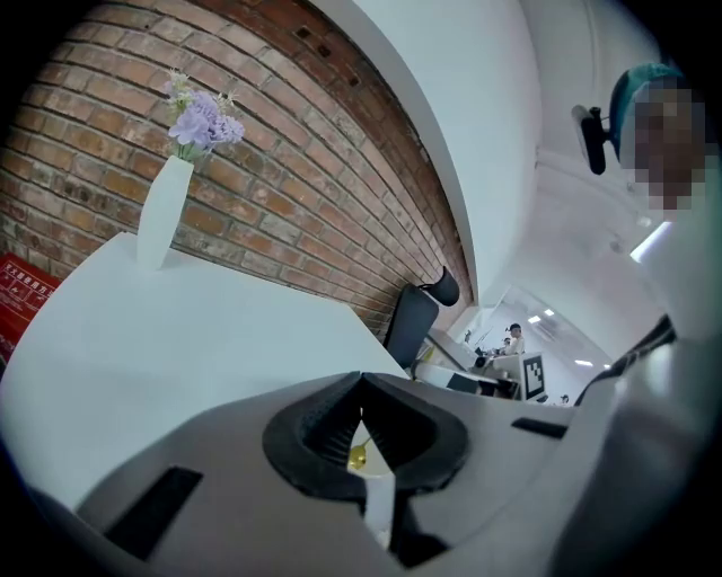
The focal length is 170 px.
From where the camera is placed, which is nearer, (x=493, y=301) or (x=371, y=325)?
(x=371, y=325)

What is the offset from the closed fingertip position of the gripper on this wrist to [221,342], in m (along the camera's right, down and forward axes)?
(-0.248, 0.038, 0.128)

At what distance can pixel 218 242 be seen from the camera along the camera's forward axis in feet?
1.19

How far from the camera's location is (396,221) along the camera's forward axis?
68.2 cm

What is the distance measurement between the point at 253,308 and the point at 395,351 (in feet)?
2.58

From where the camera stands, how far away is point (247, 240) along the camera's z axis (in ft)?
1.33

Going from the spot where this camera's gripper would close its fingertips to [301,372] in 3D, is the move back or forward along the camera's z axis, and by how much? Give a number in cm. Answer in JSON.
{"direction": "forward", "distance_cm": 19.6}

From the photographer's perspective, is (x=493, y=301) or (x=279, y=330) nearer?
(x=279, y=330)

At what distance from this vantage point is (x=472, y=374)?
0.17 metres

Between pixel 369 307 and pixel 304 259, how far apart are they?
48.2cm

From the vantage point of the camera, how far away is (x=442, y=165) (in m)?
0.52

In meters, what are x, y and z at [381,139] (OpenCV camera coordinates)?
(0.065, -0.485, 0.443)

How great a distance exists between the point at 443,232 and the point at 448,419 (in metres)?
1.08

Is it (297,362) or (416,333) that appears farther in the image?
(416,333)

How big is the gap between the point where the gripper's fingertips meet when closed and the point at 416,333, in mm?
1015

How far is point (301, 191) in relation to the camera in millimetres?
419

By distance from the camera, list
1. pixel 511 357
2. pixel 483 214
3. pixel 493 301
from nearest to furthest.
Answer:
1. pixel 511 357
2. pixel 483 214
3. pixel 493 301

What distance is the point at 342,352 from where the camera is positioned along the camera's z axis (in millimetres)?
446

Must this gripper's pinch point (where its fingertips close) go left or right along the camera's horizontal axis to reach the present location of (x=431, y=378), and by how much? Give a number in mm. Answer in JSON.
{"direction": "right", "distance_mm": 75}

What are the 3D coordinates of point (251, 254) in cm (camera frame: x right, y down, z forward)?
(-31.5, -9.9, 43.2)

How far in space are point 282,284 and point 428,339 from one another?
133.7 centimetres

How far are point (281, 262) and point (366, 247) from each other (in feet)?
1.07

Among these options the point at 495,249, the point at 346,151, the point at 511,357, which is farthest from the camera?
the point at 495,249

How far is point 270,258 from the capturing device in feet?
1.55

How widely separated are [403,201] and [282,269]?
21.00 inches

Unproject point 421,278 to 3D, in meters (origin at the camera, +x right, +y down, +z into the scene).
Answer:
(0.398, -0.066, 1.097)

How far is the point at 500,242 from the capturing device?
1394 millimetres
